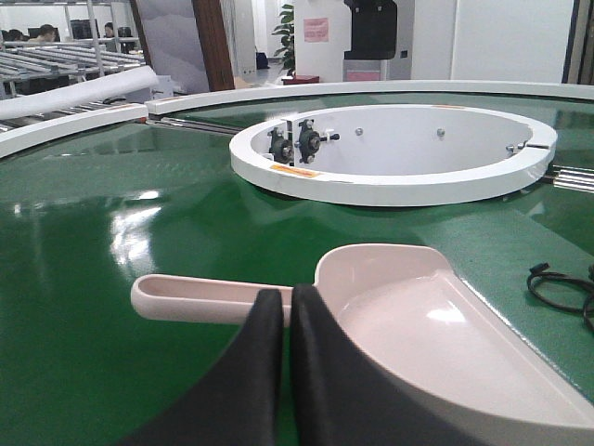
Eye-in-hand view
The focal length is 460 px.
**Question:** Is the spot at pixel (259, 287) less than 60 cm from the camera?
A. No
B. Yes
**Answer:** B.

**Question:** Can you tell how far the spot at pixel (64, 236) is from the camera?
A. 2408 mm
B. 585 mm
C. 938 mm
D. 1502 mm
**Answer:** B.

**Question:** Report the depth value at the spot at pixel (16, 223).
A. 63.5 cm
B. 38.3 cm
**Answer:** A.

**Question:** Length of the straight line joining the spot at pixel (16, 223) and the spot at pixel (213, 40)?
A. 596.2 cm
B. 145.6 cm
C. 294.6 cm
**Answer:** B.

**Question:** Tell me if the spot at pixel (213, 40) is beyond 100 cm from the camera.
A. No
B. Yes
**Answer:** B.

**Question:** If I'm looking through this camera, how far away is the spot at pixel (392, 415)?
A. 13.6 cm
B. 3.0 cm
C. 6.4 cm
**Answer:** C.

